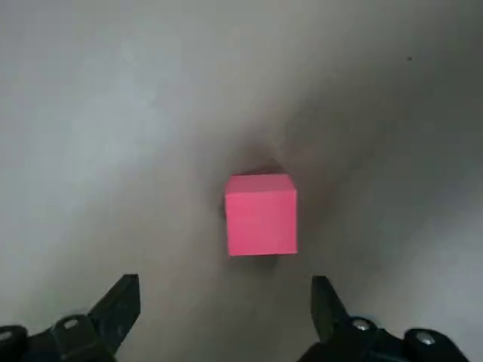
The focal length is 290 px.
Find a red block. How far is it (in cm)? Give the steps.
Position in the image: (260, 201)
Edges: (226, 215), (296, 213)
Span in pixels = √((296 − 226)² + (215 − 213)²) = 70 px
Physical span ≈ 5.7 cm
Depth = focal length × physical span ÷ span in pixels = 290 × 5.7 ÷ 70 = 23.6 cm
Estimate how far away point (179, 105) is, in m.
0.283
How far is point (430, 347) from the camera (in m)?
0.085
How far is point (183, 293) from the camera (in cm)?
33.9
